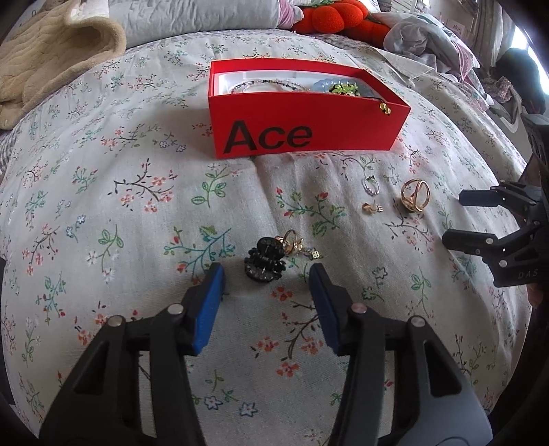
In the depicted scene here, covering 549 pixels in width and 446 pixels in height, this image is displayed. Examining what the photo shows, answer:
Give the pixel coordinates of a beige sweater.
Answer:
(45, 66)

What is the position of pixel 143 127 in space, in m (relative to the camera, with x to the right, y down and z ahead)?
(-0.130, -0.095, 0.185)

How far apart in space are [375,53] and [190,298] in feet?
2.156

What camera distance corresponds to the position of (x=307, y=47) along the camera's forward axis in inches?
13.90

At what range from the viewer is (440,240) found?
0.424 ft

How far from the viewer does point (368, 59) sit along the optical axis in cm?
39.2

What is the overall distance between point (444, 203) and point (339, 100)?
0.479ft

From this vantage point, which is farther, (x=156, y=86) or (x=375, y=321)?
(x=156, y=86)

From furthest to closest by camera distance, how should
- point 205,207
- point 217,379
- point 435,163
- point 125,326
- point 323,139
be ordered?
1. point 435,163
2. point 323,139
3. point 205,207
4. point 217,379
5. point 125,326

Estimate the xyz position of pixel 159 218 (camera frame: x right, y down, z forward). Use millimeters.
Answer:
(-72, 2, 131)

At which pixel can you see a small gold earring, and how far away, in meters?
(371,208), 0.139 meters

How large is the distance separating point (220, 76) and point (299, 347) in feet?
0.736

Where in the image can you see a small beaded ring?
[370,185]

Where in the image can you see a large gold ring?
(415, 195)

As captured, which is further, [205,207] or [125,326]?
[205,207]

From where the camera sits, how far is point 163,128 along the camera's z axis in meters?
0.180

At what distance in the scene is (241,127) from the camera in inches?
5.63

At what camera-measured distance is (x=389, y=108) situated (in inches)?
5.54

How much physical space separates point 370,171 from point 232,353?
0.556 feet

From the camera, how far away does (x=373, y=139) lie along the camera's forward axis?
0.172 meters

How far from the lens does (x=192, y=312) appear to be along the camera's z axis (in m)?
0.074

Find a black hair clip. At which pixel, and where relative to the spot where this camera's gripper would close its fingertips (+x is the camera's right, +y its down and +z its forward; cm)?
[264, 262], offset (0.0, -1.0, -2.1)
